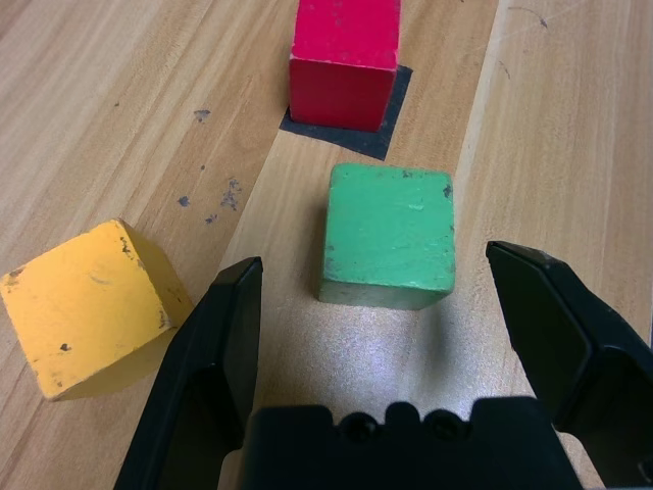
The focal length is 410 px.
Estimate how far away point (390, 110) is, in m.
0.19
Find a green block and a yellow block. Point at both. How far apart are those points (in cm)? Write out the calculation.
Green block: pixel (388, 235), depth ≈ 12.7 cm
Yellow block: pixel (90, 304), depth ≈ 11.5 cm
Difference across the image ≈ 9.0 cm
Depth difference = 12.7 − 11.5 = 1.2 cm
Total distance = √(difference across the image² + depth difference²) = √(9.0² + 1.2²) = 9.1 cm
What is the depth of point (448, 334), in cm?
15.8
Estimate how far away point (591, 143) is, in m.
0.19
